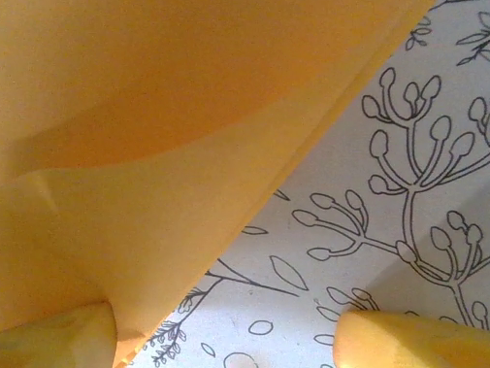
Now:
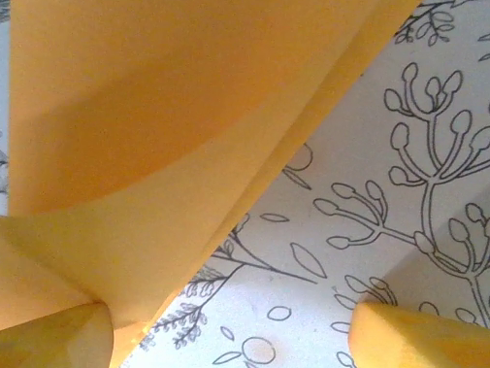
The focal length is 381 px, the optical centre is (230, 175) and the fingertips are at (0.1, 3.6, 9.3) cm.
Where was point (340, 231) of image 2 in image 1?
[320, 242]
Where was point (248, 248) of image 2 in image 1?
[227, 262]
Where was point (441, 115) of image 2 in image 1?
[421, 121]
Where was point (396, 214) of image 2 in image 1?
[377, 223]
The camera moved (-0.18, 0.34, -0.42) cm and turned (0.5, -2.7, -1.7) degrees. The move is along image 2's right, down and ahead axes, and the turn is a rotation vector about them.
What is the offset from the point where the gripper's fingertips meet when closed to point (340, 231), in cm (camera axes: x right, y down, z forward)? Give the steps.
Match in image 1: (320, 242)
Lens distortion: small
Without the rotation = (320, 242) rotated by (-0.5, 2.7, 1.7) degrees = (337, 249)
Shift in y = 249 - 231 = 18 px
Pixels from centre = 249 - 175 = 74 px
Depth = (focal length × move down - pixels from centre × move ahead) / shift = (381 × 0.34 - 74 × (-0.42)) / 18 = (129.54 - (-31.08)) / 18 = 160.62 / 18 = 8.9 cm
Right of the camera = (x - centre x) × depth / focal length = (340 - 230) × 8.9 / 381 = 2.6 cm
Down from the camera = (y - centre y) × depth / focal length = (231 - 175) × 8.9 / 381 = 1.3 cm
Offset = (right, down, depth) - fingertips = (2.6, 1.3, 8.9) - (0.1, 3.6, 9.3) = (2.5, -2.3, -0.4) cm
Would the fingertips close on that exact spot? no
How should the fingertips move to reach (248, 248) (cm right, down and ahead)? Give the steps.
Match in image 1: (227, 262)
Lens distortion: small
Without the rotation = (227, 262) rotated by (-0.5, 2.7, 1.7) degrees = (242, 266)
Shift in y = 266 - 248 = 18 px
Pixels from centre = 266 - 175 = 91 px
Depth = (focal length × move down - pixels from centre × move ahead) / shift = (381 × 0.34 - 91 × (-0.42)) / 18 = (129.54 - (-38.22)) / 18 = 167.76 / 18 = 9.3 cm
Right of the camera = (x - centre x) × depth / focal length = (248 - 230) × 9.3 / 381 = 0.4 cm
Down from the camera = (y - centre y) × depth / focal length = (248 - 175) × 9.3 / 381 = 1.8 cm
Offset = (right, down, depth) - fingertips = (0.4, 1.8, 9.3) - (0.1, 3.6, 9.3) = (0.3, -1.8, 0.0) cm
Would the fingertips close on that exact spot? maybe
